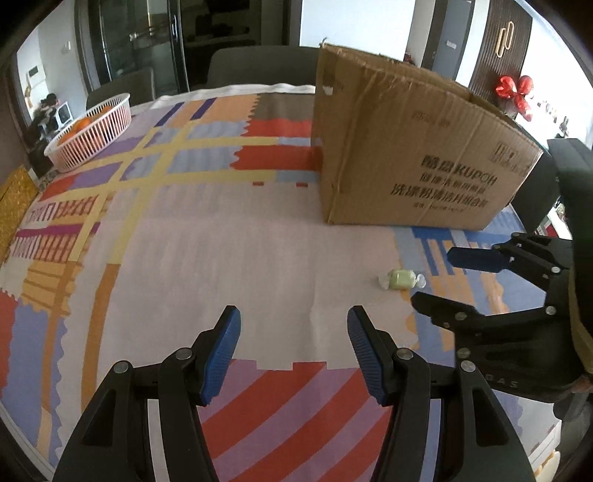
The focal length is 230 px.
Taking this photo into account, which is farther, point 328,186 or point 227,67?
point 227,67

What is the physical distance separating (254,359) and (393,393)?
0.376 ft

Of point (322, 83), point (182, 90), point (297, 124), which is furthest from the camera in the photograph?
point (182, 90)

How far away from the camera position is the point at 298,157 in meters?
0.28

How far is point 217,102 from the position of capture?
406mm

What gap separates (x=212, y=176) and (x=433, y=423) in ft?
1.13

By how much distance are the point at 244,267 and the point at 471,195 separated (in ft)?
0.78

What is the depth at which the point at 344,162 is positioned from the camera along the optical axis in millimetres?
155

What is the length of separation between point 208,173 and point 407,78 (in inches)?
9.46

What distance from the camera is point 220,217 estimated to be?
0.725 ft

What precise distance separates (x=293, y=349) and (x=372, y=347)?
89 mm

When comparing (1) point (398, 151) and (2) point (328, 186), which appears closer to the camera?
(1) point (398, 151)

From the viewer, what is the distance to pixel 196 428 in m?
0.04

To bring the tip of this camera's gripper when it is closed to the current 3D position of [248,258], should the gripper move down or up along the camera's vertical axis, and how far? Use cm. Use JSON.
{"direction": "up", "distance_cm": 2.9}

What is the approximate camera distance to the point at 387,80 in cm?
9.8

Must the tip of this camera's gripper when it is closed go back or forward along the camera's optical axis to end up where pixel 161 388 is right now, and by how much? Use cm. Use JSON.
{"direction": "back", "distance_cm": 7.6}

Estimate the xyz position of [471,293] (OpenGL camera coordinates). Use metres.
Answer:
(0.188, -0.044, -0.185)

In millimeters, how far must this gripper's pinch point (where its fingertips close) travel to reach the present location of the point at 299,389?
64

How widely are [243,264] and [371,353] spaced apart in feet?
0.45

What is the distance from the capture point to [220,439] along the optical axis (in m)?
0.12

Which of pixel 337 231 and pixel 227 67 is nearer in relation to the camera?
pixel 337 231

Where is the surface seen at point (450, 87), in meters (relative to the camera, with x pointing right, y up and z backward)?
(0.102, 0.108, -0.093)

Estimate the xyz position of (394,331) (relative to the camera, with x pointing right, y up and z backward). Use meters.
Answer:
(0.082, -0.065, -0.166)

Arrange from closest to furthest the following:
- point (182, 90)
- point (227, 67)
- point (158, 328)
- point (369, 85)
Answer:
point (369, 85)
point (158, 328)
point (227, 67)
point (182, 90)

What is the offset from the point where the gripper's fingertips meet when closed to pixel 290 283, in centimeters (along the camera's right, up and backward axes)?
(-0.2, 0.9, -5.6)

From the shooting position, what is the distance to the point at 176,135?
321 millimetres

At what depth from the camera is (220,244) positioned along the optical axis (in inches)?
8.02
